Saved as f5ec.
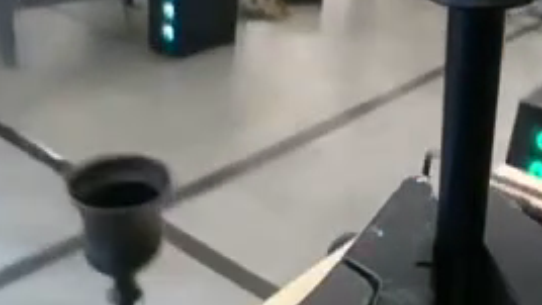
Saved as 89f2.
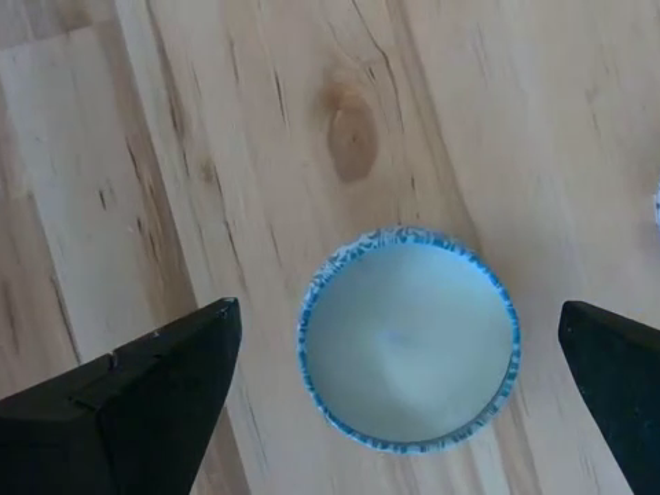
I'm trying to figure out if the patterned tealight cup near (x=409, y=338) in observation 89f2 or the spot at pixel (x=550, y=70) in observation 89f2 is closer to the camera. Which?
Depth-wise, of the patterned tealight cup near (x=409, y=338) in observation 89f2 and the spot at pixel (x=550, y=70) in observation 89f2, the nearer is the patterned tealight cup near (x=409, y=338) in observation 89f2.
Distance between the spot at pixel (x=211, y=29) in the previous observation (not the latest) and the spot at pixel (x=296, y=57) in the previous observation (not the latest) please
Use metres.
The actual distance between the spot at pixel (x=211, y=29) in the previous observation (not the latest) and the spot at pixel (x=296, y=57) in the previous observation (not the latest) is close to 0.50 m.
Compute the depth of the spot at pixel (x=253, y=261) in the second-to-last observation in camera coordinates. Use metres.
The range from the camera to the spot at pixel (x=253, y=261) in the second-to-last observation is 2.12 m.
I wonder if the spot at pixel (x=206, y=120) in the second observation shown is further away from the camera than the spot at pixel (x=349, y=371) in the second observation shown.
Yes.
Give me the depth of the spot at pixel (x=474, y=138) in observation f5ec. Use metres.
From the lens, the spot at pixel (x=474, y=138) in observation f5ec is about 0.08 m away.
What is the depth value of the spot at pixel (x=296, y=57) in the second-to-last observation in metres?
The camera is separated from the spot at pixel (x=296, y=57) in the second-to-last observation by 3.77 m.
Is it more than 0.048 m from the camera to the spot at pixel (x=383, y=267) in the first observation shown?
Yes.
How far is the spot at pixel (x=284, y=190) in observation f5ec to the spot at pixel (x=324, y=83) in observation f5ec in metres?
Straight-line distance, the spot at pixel (x=284, y=190) in observation f5ec to the spot at pixel (x=324, y=83) in observation f5ec: 1.11 m.
